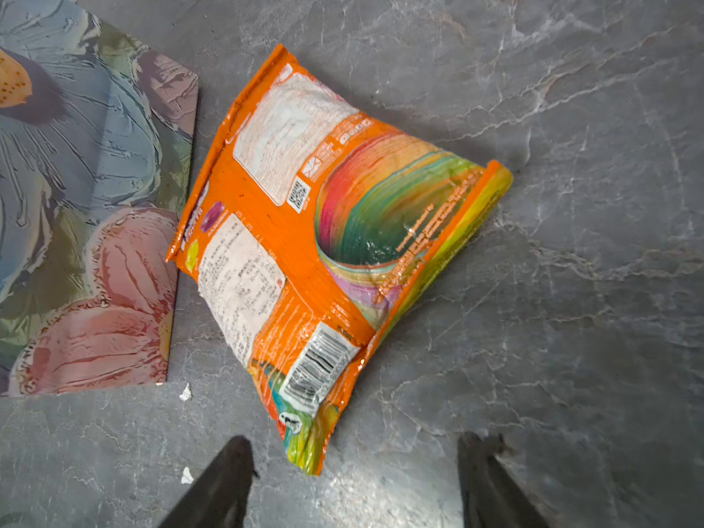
how far between the surface at (202, 428) and the surface at (417, 169)
A) 0.114 metres
B) 0.176 metres
C) 0.272 metres
D) 0.420 metres
B
Distance from camera: which is greater, the surface at (202, 428) or the surface at (324, 283)?
A) the surface at (324, 283)
B) the surface at (202, 428)
B
Depth reading at the surface at (419, 430)?
A) 0.140 metres
B) 0.083 metres
C) 0.029 metres
D) 0.049 metres
A
farther from camera: the surface at (417, 169) or the surface at (345, 93)?
A) the surface at (345, 93)
B) the surface at (417, 169)
A
The surface at (682, 29) — depth?
A) 0.229 metres
B) 0.059 metres
C) 0.116 metres
C
How far is the surface at (419, 430) from the surface at (324, 283)?
A) 0.063 metres
B) 0.031 metres
A
